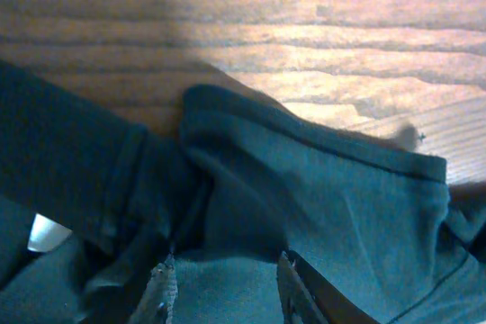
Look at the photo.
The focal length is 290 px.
What about the small white tag, within 100mm of the jaw tips?
Yes.
Move the end effector until it points at the garment at pixel column 265, row 185 — how far in each direction, sideways and vertical? (Unit: mm)
right by 19 / up by 2
Would a 20mm advance of the TCP along its approach vector fall short of the garment at pixel column 265, row 185?
Yes.
